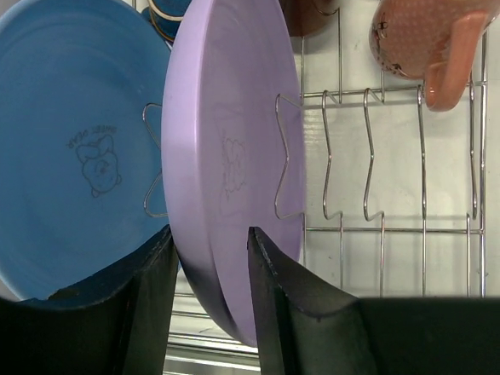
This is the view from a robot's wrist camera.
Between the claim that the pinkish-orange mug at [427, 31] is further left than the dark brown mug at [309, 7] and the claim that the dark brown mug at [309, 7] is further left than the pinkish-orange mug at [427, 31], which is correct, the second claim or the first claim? The second claim.
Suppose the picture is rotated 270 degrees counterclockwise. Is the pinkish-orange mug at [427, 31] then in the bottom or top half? Bottom.
